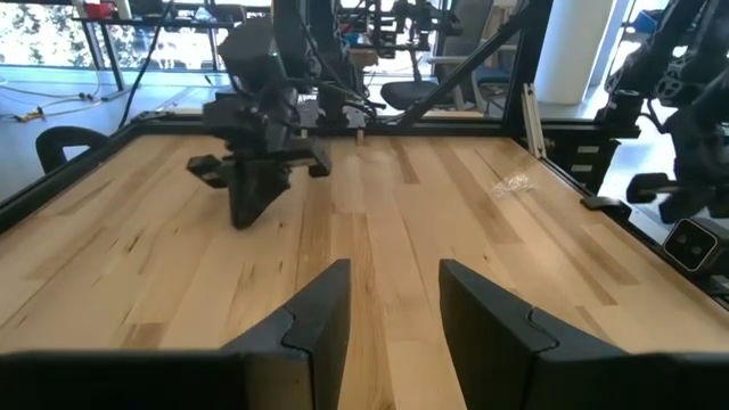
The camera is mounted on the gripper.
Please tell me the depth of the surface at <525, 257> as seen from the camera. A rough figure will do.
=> 40 centimeters
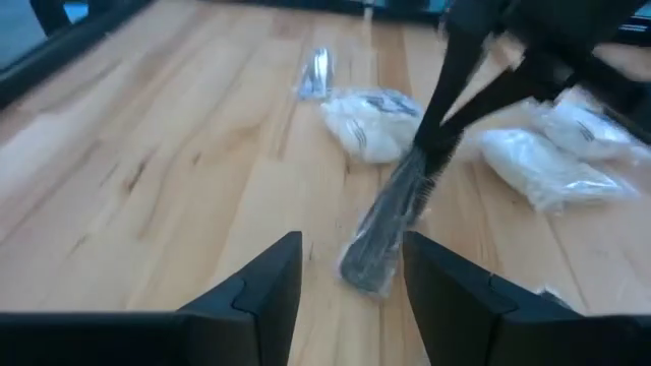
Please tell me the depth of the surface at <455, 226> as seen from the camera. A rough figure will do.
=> 23 centimeters
